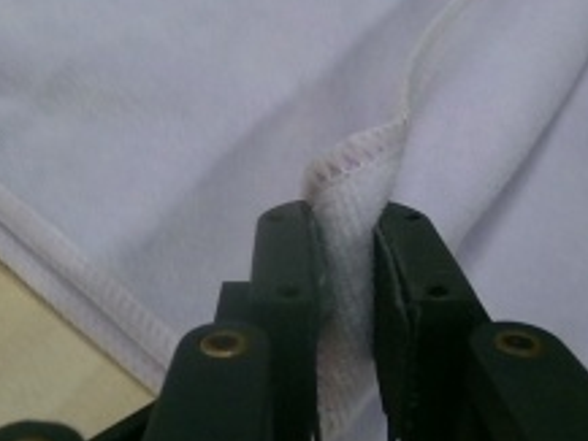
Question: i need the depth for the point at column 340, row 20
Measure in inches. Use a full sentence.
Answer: The point at column 340, row 20 sits 8.8 in from the camera.

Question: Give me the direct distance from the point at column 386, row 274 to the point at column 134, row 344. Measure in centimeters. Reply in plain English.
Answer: Straight-line distance, the point at column 386, row 274 to the point at column 134, row 344: 7.2 cm.

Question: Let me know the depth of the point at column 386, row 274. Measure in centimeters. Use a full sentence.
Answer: From where the picture was taken, the point at column 386, row 274 is about 9.2 cm away.

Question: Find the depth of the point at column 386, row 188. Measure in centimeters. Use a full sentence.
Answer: Relative to the camera, the point at column 386, row 188 sits at a depth of 11.5 cm.

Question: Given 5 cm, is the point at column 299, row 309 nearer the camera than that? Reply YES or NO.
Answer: NO

